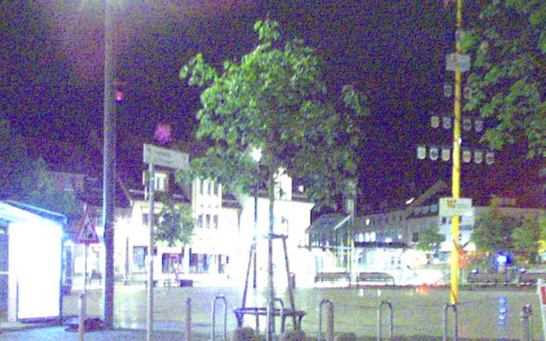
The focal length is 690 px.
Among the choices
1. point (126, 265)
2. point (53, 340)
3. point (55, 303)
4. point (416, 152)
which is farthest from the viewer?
point (126, 265)

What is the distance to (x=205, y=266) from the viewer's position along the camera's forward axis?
62.8 meters

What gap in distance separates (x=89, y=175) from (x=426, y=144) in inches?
1318

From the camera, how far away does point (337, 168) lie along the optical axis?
39.5ft

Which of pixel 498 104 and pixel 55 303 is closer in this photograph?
pixel 498 104

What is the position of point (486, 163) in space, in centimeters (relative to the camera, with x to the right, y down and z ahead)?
(694, -14, 2562)

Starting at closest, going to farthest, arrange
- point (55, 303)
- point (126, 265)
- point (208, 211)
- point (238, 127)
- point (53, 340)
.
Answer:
1. point (53, 340)
2. point (238, 127)
3. point (55, 303)
4. point (126, 265)
5. point (208, 211)

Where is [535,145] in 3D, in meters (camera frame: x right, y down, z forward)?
(3.47, -0.29, 10.61)

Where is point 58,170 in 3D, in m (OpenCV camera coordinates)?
(-15.34, -0.19, 48.68)

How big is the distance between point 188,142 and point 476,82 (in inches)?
2265

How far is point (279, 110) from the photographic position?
12437 mm

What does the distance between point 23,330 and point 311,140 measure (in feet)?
22.2

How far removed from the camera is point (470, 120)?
84.1 feet

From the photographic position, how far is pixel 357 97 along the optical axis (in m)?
12.5

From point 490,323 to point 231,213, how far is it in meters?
45.4

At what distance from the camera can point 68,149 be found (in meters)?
53.2

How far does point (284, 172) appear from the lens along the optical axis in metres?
12.2

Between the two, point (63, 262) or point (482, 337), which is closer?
point (482, 337)

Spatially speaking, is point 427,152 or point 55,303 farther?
point 427,152

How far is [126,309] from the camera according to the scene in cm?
2051

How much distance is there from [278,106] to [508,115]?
3.51 meters

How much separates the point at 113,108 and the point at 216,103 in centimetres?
303

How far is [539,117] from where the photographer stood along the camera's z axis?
10303mm
